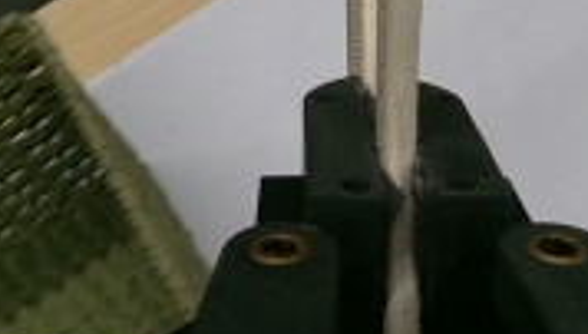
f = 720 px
- more remote of point x=427, y=302 and point x=107, y=190: point x=107, y=190
- depth reading for point x=322, y=147: 9.4cm
- sensor-to-point x=11, y=167 distance: 33.9cm
- 3D distance between point x=107, y=190 and point x=97, y=24: 14.7cm
- shallower of point x=431, y=47 and point x=97, y=24: point x=431, y=47
- point x=358, y=239 z distance from camera: 8.3cm
- est. distance point x=11, y=167 to point x=358, y=239: 29.0cm
